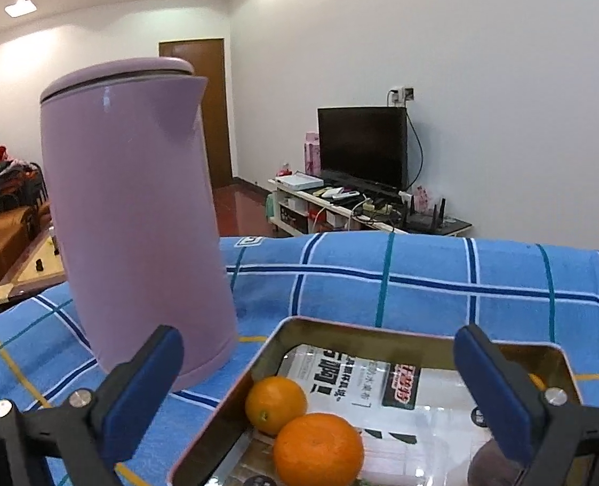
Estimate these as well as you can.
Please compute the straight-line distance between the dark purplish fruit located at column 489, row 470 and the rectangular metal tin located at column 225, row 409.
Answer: around 13.7 centimeters
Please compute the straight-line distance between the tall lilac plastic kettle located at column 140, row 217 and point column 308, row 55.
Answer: around 258.1 centimeters
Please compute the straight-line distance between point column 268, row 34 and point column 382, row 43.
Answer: around 169.8 centimeters
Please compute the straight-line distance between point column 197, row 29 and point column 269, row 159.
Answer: around 221.8 centimeters
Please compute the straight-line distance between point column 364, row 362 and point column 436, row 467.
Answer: around 9.6 centimeters
